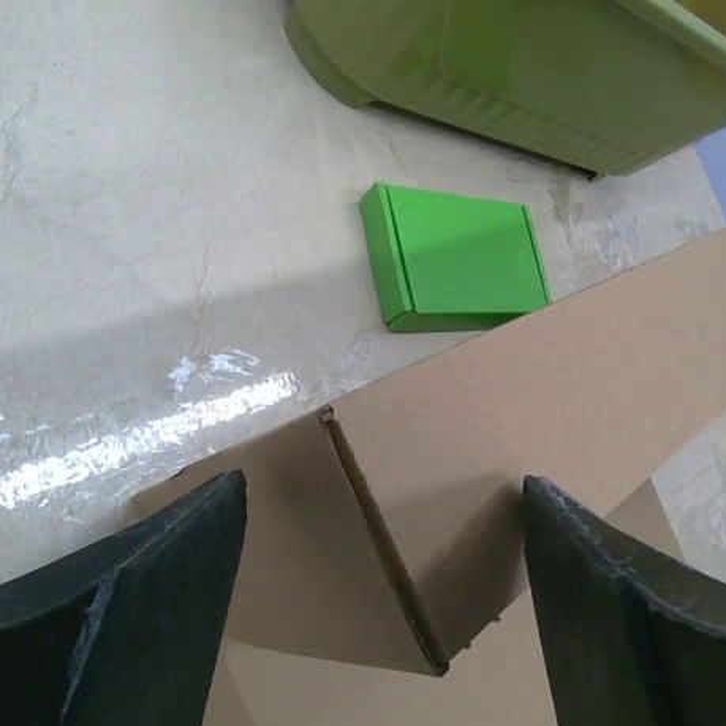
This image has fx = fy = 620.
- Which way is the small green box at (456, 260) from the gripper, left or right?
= right
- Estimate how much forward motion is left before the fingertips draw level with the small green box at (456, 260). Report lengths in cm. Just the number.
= 23.1
